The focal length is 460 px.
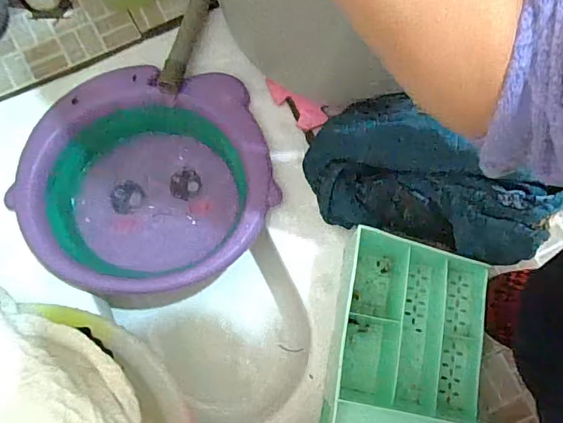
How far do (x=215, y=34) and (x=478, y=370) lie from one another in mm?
544

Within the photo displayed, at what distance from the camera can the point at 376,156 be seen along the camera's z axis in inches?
20.39

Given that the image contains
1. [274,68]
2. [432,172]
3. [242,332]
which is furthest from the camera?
[242,332]

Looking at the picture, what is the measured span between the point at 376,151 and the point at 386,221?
82 mm

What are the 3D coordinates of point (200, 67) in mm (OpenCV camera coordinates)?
(-108, -190, 615)

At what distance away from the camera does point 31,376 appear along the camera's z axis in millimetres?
330

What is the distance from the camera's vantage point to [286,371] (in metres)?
0.609

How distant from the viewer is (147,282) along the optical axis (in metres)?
0.534

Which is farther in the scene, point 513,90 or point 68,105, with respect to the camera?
point 68,105

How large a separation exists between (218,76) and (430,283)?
37.9 cm

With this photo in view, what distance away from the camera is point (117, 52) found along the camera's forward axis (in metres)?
0.623

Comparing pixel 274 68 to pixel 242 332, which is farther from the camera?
pixel 242 332

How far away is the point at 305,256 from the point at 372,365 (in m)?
0.150

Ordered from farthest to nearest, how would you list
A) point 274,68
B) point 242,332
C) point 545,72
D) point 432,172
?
1. point 242,332
2. point 274,68
3. point 432,172
4. point 545,72

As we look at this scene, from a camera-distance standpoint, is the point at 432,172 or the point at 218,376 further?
the point at 218,376

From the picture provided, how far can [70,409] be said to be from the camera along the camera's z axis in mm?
311

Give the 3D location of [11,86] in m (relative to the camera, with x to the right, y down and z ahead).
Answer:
(-0.358, -0.166, 0.618)

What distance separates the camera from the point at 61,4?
643 millimetres

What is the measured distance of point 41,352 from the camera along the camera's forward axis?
343 mm

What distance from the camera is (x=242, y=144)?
1.886 feet

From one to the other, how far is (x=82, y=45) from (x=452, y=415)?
2.144ft

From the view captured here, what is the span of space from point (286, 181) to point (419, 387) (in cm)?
29.1

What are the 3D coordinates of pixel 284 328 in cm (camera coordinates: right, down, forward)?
(0.4, 16.3, 64.0)
